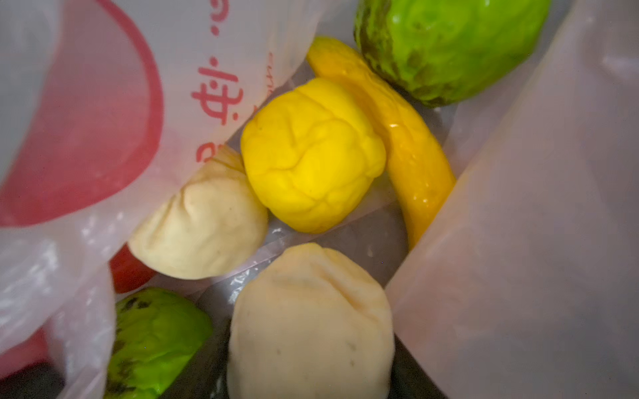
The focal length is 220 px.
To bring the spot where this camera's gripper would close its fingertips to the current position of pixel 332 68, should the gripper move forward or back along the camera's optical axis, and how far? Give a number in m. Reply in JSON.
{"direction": "forward", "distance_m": 0.031}

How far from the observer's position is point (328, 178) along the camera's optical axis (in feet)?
0.313

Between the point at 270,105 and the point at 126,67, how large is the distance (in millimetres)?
56

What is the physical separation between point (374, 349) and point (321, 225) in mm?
55

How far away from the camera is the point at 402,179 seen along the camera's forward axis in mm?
119

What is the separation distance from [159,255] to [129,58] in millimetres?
79

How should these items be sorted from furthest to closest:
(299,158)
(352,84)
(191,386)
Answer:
(352,84) → (299,158) → (191,386)

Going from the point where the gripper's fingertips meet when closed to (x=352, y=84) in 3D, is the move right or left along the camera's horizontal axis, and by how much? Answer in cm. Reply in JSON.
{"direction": "right", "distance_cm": 2.7}

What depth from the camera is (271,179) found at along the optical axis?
104 millimetres

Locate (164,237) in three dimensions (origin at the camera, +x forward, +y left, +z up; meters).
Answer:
(0.103, 0.065, -0.016)

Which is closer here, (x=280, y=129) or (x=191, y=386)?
(x=191, y=386)

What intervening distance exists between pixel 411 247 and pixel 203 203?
0.113 m

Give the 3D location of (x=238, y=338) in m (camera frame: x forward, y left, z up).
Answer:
(0.067, 0.020, -0.039)

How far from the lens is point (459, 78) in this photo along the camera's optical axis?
10.7 centimetres

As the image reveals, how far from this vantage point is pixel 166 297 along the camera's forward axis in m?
0.141

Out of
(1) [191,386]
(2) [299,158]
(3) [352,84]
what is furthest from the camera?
(3) [352,84]

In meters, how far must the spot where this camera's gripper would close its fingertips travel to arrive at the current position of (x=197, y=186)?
0.075

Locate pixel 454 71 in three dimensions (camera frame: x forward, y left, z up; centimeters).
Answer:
(10.4, -6.9, 5.5)

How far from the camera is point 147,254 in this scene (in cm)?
10.6

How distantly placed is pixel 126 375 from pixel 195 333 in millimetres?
32

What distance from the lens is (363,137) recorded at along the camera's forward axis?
0.319 ft

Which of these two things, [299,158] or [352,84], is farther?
[352,84]

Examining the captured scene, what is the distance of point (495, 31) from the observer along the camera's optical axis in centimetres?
9.0

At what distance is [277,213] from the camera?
0.113 m

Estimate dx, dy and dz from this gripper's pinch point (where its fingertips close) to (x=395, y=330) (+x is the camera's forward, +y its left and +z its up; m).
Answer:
(0.031, -0.051, -0.019)
